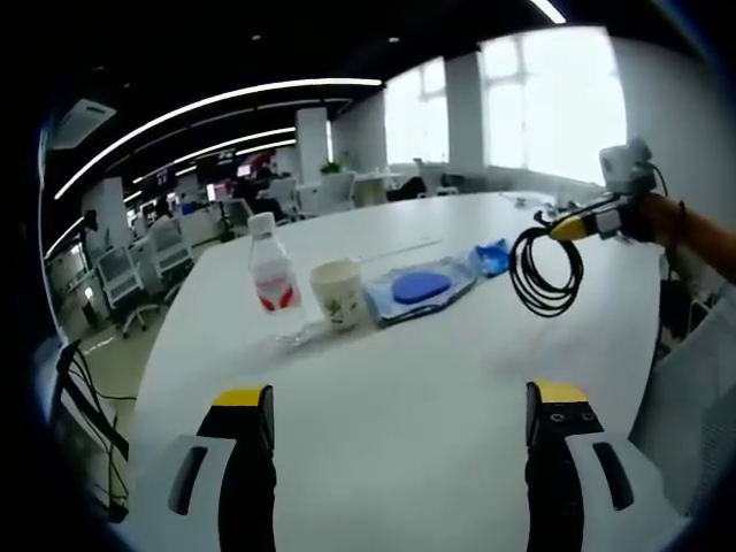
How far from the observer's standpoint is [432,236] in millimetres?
672

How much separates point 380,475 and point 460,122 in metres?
3.468

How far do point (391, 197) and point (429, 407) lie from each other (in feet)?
8.963

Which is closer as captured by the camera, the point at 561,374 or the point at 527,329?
the point at 561,374

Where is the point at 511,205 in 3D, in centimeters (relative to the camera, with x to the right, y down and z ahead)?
(59.3, -38.8, 107.3)

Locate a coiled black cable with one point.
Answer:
[545, 271]

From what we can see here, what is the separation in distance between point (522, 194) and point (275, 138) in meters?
5.737

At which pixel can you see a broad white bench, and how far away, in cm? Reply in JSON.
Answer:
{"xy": [403, 391], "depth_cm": 24.0}

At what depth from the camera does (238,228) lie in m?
1.929

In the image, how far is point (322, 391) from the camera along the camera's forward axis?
9.58 inches

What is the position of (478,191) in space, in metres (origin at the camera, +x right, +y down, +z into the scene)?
(1.084, -1.145, 2.769)

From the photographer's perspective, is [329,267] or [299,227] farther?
[299,227]

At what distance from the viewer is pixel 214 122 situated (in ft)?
10.569

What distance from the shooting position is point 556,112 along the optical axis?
5.087ft

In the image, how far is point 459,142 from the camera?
276.2 cm

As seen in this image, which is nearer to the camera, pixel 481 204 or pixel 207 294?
pixel 207 294

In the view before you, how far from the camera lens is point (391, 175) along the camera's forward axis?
3068 millimetres

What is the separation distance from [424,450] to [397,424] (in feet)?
0.125

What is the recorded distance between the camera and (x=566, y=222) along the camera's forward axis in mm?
230
